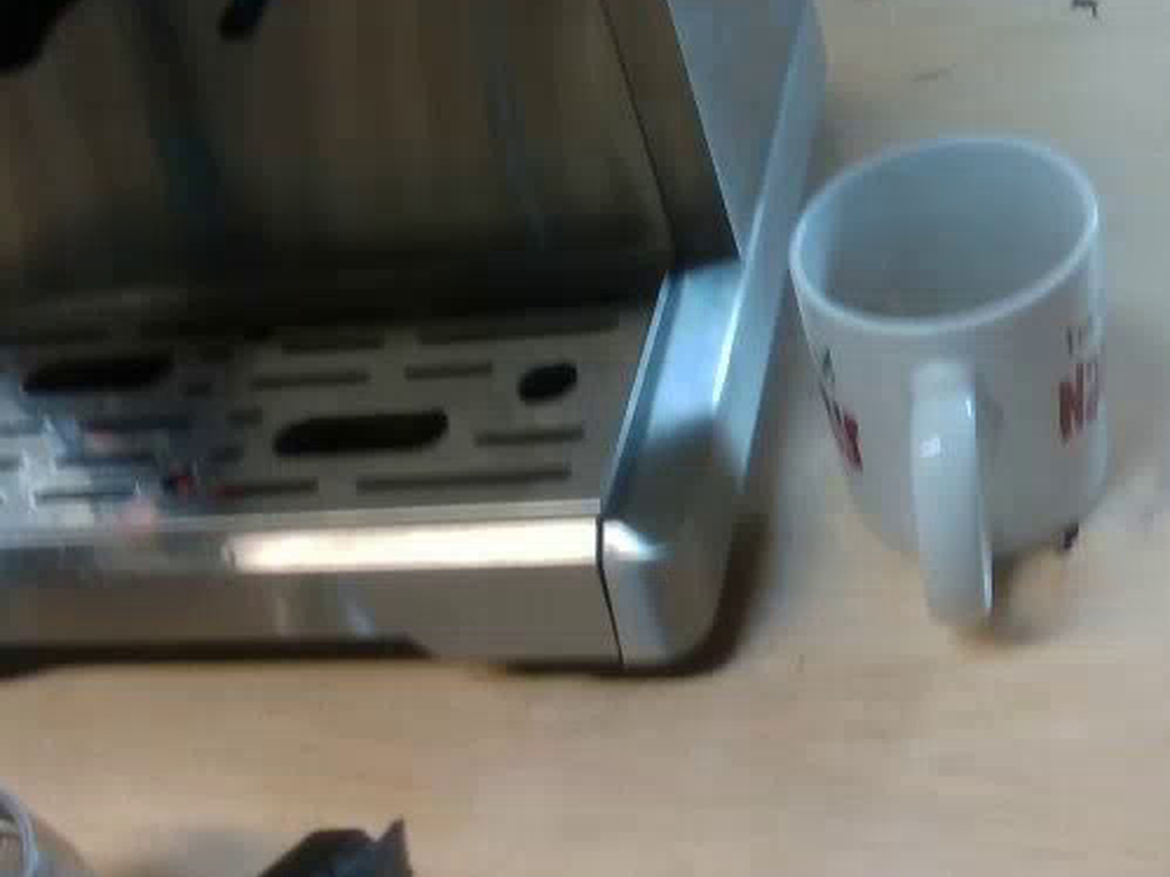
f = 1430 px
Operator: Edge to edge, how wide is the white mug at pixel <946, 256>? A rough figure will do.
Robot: 8 centimetres.
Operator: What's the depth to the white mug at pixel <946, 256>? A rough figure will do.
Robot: 42 centimetres.
